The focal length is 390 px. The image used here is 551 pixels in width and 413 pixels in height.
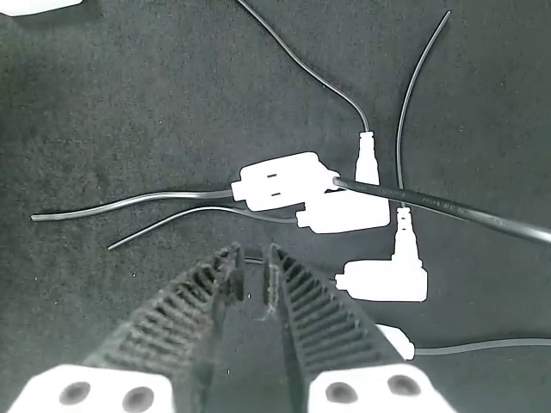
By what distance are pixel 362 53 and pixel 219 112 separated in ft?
0.342

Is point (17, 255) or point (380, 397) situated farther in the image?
point (17, 255)

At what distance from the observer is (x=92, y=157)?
261mm

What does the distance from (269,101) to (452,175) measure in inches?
5.61

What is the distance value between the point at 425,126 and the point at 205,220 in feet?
0.555

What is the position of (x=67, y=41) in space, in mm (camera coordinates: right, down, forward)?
(-138, -106, 249)

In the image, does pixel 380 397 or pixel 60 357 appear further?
pixel 60 357

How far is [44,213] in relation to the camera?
0.265 metres

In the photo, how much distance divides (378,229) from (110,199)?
190 mm

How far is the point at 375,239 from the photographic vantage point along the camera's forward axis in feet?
0.934

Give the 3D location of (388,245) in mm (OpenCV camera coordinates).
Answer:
(78, 29, 286)

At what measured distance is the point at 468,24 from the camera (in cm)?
26.6

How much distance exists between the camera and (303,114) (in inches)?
10.50

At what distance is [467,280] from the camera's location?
301mm

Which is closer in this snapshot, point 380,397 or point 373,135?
point 380,397

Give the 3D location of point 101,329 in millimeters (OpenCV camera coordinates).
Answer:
(-130, 88, 279)

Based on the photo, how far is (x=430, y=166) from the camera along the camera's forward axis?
280 mm

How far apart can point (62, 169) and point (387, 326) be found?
26.1 centimetres

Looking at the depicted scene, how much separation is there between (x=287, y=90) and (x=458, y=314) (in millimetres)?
215

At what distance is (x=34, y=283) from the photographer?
271 millimetres

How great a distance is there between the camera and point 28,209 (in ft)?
0.865
